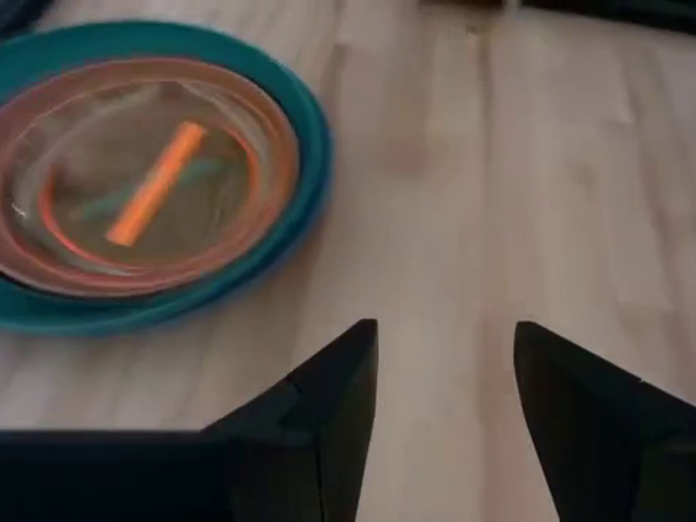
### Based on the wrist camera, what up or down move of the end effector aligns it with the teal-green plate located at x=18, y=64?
7.5 centimetres up

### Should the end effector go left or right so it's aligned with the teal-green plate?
left

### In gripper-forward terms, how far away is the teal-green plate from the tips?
22.6 centimetres

